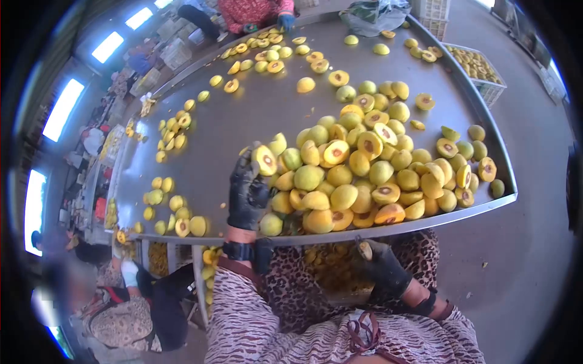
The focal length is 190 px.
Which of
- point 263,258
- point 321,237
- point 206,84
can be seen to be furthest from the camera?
point 206,84

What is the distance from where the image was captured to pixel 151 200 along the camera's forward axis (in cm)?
63.9

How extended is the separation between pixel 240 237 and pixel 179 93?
1.087 meters

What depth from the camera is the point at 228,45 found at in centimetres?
81.7

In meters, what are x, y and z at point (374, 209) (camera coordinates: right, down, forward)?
(0.179, 0.049, 0.406)

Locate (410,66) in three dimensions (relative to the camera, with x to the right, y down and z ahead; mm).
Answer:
(423, -455, 493)

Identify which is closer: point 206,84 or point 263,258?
point 263,258

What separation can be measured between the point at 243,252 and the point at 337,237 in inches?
7.84

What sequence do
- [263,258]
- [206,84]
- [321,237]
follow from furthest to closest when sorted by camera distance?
[206,84] > [321,237] > [263,258]

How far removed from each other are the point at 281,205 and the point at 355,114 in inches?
12.23

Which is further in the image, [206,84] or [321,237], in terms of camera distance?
[206,84]

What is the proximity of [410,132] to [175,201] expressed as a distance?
820 mm

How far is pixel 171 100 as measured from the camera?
35.62 inches

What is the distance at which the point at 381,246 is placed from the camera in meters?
0.316

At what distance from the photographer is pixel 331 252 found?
61.2 centimetres

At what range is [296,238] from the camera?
1.358 feet

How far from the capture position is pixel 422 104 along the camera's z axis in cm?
42.9

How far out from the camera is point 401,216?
1.112ft

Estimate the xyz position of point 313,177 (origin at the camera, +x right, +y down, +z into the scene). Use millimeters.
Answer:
(38, -24, 431)

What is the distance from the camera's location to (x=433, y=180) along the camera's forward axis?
322 millimetres

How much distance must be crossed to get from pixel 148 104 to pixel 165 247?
1.118 meters

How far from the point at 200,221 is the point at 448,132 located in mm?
787

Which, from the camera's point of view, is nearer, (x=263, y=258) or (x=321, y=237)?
(x=263, y=258)
